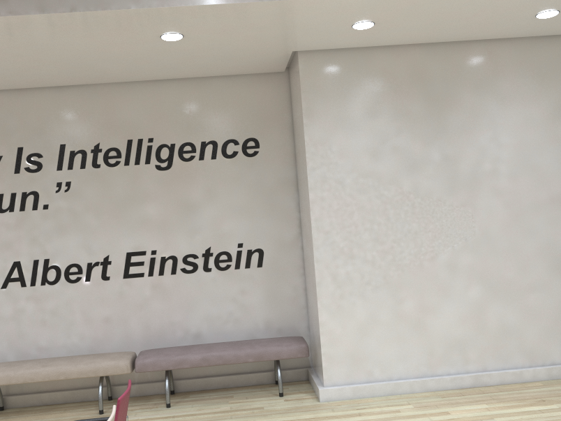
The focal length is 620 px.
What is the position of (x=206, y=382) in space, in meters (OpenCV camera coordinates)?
(-0.82, 1.93, 6.89)

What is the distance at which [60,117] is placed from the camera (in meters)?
6.85

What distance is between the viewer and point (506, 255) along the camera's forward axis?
6.40 m

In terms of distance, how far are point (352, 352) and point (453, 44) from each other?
3.29 m

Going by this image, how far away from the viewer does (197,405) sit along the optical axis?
634 centimetres

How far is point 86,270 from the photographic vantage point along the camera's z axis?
685 centimetres

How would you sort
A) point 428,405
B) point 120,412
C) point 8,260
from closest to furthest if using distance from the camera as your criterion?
point 120,412
point 428,405
point 8,260

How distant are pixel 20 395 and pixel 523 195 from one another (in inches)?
228

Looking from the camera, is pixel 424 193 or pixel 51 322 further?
pixel 51 322

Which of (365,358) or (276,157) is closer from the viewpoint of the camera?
(365,358)

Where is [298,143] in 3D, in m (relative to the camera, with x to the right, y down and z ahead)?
(0.20, -0.72, 6.70)

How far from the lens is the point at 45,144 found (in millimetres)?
6834

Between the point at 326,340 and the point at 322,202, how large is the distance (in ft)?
4.53

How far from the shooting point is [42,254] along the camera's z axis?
6.81m

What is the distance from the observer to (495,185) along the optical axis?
640cm

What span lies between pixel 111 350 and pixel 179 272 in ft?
3.77

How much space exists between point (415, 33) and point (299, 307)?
3194 mm

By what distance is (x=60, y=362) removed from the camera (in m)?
6.36

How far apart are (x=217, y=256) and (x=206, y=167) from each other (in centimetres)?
101

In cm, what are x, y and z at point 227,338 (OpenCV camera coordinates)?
(-60, 145, 698)

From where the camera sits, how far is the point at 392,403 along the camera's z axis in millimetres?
5951

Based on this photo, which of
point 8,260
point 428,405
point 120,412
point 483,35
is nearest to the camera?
point 120,412

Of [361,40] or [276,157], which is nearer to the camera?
[361,40]
